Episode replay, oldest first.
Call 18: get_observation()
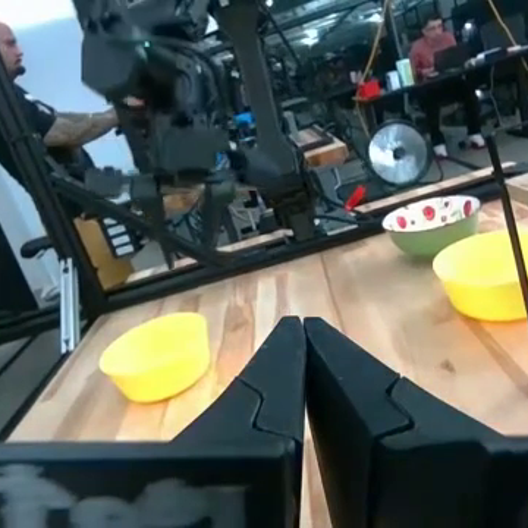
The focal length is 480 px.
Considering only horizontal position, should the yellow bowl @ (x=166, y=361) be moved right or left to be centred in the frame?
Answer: Right.
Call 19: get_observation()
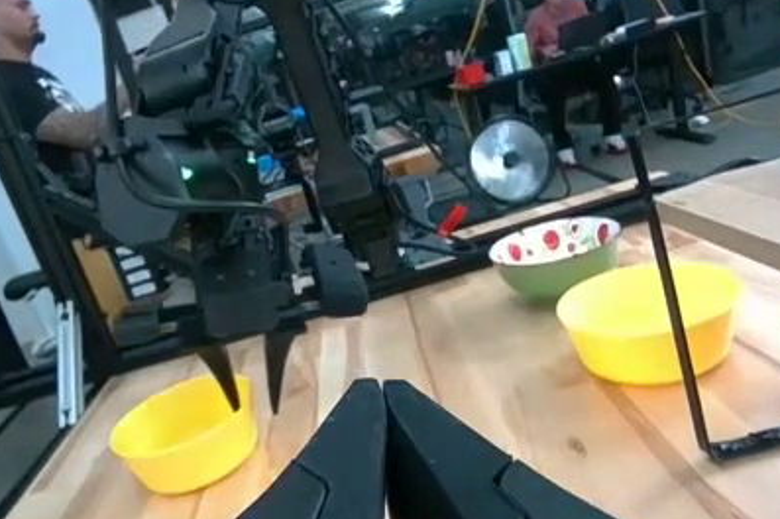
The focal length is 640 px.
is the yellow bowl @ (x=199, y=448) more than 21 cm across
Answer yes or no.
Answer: No.
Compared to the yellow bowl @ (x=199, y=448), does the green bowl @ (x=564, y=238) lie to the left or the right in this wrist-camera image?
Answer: Right.
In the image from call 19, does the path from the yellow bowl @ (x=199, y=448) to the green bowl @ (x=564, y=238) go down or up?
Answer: Up.
